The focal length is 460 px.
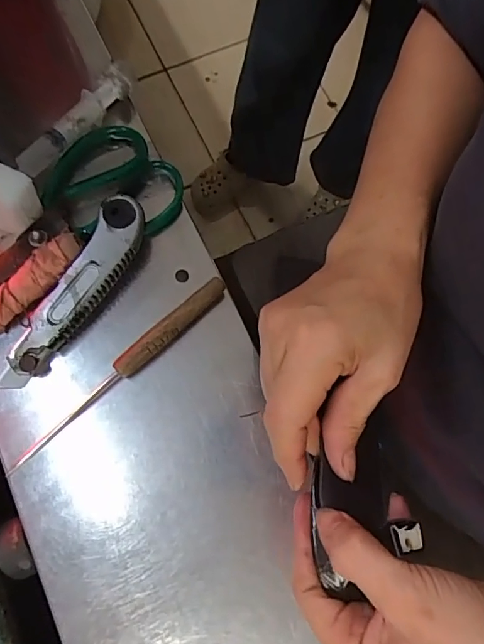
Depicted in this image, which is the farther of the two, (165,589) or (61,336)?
(61,336)

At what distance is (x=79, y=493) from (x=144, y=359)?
0.101 metres

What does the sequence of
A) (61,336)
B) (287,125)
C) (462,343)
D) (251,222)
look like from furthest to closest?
(251,222) → (287,125) → (61,336) → (462,343)

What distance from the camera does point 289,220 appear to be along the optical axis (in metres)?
1.377

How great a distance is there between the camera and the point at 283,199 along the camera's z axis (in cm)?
134.9

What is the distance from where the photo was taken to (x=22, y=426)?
330 millimetres

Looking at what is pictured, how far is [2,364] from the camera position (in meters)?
0.342

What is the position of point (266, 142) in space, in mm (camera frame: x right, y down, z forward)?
(55, -405, 1056)

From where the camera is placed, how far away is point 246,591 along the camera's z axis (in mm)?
299

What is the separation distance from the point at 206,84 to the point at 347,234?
139.9cm

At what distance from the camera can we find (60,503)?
0.312 metres

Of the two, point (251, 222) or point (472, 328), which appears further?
point (251, 222)

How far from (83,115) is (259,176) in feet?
2.744

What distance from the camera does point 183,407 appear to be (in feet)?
1.094

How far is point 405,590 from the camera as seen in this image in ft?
0.648

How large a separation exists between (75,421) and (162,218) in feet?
0.555

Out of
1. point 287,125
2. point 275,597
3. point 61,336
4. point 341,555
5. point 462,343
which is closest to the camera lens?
point 341,555

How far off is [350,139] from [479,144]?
0.931 metres

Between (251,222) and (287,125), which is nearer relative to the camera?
(287,125)

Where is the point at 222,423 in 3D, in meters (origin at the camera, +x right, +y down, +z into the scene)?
(-0.014, 0.073, 0.332)

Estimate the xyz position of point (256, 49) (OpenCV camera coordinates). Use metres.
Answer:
(0.026, -0.480, 0.829)

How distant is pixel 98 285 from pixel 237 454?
0.158m

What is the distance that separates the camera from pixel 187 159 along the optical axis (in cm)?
149.4
